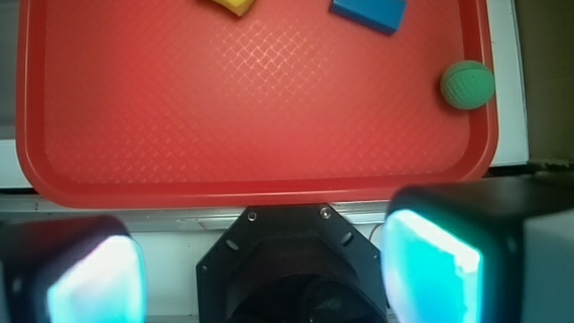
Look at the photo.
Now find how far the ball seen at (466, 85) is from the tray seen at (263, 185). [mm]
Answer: 184 mm
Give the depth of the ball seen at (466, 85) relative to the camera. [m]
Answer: 0.261 m
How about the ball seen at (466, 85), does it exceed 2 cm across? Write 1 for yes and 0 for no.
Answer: 1
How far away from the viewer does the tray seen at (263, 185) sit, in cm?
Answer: 28.1 cm
